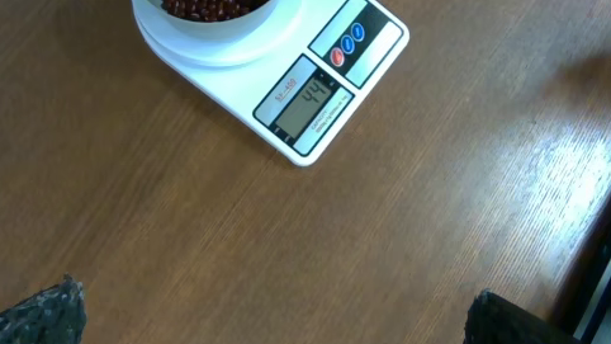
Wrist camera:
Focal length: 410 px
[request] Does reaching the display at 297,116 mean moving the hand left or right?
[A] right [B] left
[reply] A
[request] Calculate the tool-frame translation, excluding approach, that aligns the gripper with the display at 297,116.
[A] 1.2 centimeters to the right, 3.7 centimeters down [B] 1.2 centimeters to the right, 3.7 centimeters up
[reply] A
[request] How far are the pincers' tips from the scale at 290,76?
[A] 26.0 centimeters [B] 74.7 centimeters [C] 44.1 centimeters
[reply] A
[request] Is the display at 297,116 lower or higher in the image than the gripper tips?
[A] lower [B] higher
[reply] B
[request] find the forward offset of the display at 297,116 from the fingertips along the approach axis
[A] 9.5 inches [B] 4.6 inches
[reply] A
